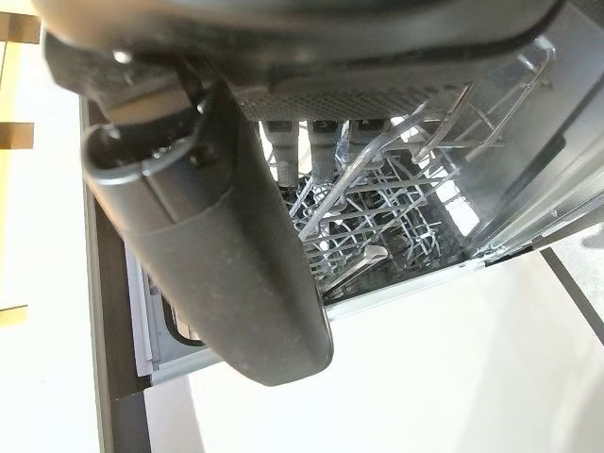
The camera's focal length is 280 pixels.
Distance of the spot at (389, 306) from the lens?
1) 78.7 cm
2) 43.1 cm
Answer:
2
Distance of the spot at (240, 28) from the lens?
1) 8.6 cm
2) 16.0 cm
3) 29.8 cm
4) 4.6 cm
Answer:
4
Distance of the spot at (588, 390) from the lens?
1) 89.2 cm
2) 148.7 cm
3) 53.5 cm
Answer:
3
